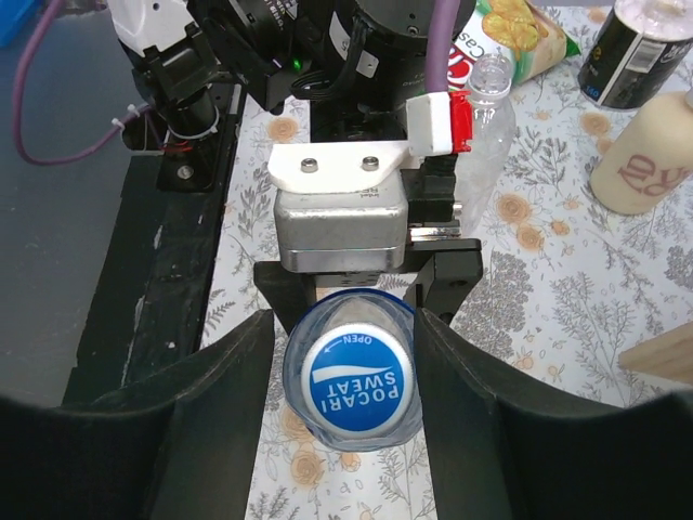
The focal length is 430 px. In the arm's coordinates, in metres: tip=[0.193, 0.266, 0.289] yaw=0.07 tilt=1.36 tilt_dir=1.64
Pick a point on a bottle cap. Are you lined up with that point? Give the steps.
Bottle cap: at (357, 374)
Where the gripper would land if lowered straight down: (342, 319)
Offset right in the picture ≈ 0.005 m
Offset up in the picture ≈ -0.027 m
Picture right, in the arm's axes = (cos(yaw), sin(yaw)) = (cos(0.07), sin(0.07)) = (0.998, 0.070)
Picture up, in the arm's axes = (-sin(yaw), cos(yaw)) = (-0.070, 0.998)
Move = offset right * picture right + offset up * picture up = 0.005 * (0.998, 0.070) + (-0.027) * (-0.070, 0.998) = (0.007, -0.027) m
Goal = tip + move = (0.193, 0.266) + (0.007, -0.027) = (0.200, 0.239) m
Length of the move = sqrt(0.007^2 + (-0.027)^2) = 0.028 m
Lined up (within 0.02 m)? 0.028 >= 0.02, so no
